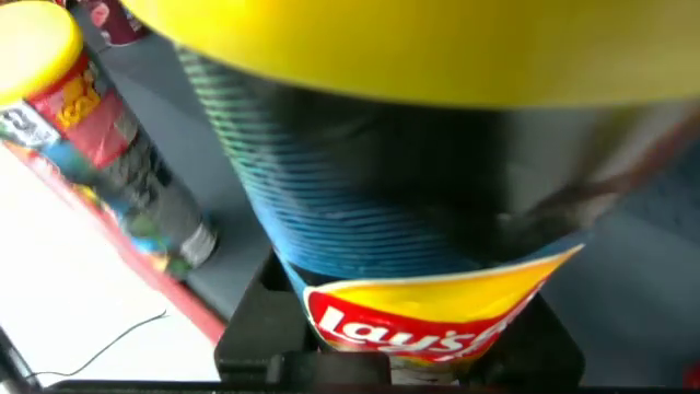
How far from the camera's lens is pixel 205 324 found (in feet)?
0.989

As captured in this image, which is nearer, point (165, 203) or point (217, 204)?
point (165, 203)

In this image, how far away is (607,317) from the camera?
283 millimetres

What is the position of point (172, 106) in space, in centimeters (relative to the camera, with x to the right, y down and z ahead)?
(-22.7, -11.7, 46.1)

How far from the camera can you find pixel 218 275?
1.045ft

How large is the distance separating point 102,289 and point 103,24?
38.8 centimetres

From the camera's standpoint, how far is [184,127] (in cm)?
43.6

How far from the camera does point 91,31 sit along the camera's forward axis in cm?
58.6

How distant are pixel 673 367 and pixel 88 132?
15.97 inches

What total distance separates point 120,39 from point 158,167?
1.435 ft

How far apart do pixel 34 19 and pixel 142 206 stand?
11.2cm

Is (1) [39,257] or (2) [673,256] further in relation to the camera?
(1) [39,257]

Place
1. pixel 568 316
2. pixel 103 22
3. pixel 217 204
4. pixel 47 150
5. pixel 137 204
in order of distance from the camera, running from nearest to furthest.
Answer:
pixel 47 150 < pixel 137 204 < pixel 568 316 < pixel 217 204 < pixel 103 22

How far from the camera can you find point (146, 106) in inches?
18.27

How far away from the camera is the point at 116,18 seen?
0.514 metres

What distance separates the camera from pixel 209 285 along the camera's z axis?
31.3 cm

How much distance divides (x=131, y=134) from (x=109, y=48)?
46.9cm

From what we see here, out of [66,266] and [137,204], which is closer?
[137,204]

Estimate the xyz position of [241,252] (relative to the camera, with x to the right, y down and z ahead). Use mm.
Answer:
(-99, 51, 331)

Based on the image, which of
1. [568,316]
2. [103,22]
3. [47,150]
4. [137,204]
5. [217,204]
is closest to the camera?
[47,150]

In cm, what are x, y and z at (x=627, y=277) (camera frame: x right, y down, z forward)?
(23.6, 6.8, 30.1)

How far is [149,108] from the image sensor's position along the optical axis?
0.461 meters

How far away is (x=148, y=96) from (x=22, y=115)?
1.196ft
